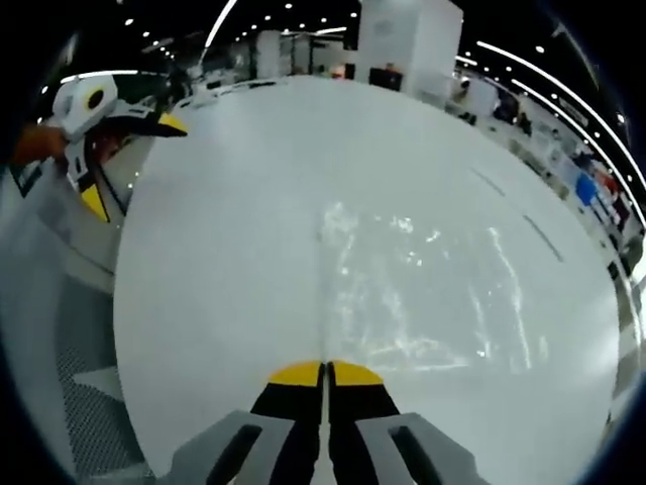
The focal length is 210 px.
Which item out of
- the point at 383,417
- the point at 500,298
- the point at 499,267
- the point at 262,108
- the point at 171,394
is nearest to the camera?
the point at 383,417

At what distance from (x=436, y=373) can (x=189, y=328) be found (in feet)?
0.589

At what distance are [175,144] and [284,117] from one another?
25.3 cm

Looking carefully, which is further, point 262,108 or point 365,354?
point 262,108

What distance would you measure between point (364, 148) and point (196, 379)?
36.3 cm

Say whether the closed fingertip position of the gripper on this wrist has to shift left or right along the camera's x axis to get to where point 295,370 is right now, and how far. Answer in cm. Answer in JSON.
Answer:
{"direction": "left", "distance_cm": 2.5}

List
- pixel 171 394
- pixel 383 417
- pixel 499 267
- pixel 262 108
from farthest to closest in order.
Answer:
pixel 262 108, pixel 499 267, pixel 171 394, pixel 383 417

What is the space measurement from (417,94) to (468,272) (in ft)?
8.045

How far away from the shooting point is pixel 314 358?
0.125 metres

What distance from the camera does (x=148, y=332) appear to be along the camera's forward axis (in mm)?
118

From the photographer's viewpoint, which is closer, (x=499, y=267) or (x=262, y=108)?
(x=499, y=267)

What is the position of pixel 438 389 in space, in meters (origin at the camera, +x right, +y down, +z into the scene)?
(0.079, 0.091, 0.111)

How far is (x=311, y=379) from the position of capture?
3.33 inches

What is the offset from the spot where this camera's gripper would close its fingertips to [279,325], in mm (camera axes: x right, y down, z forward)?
(-41, -9, 9)

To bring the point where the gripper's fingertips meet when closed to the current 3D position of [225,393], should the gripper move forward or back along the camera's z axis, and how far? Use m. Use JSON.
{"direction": "back", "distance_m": 0.023}

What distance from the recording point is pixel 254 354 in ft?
0.405

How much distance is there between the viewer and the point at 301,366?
96 mm

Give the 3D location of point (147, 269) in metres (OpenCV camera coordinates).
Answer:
(-0.167, 0.012, 0.153)

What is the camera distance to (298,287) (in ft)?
0.511

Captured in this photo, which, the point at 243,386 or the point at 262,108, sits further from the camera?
the point at 262,108

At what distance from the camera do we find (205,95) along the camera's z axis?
1.955 ft

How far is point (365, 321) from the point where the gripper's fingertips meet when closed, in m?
0.025

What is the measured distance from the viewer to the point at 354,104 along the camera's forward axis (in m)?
0.536

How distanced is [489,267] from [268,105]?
64.7 centimetres

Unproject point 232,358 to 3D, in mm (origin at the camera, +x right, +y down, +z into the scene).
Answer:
(-60, 66, 120)

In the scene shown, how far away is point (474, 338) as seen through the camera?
13.3 centimetres

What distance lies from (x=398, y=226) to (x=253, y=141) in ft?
0.909
